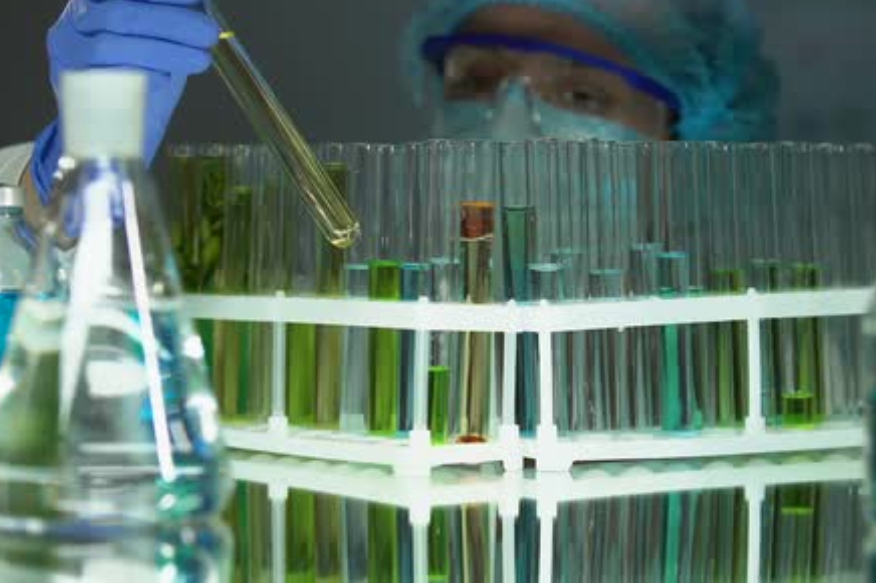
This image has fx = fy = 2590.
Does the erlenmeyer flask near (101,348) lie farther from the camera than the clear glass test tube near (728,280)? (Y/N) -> N
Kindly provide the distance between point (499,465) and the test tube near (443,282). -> 9.5 cm
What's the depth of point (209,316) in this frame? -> 134.1 cm
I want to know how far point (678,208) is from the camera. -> 131.7 cm
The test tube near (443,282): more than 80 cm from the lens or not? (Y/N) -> Y
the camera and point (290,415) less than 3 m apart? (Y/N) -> Y
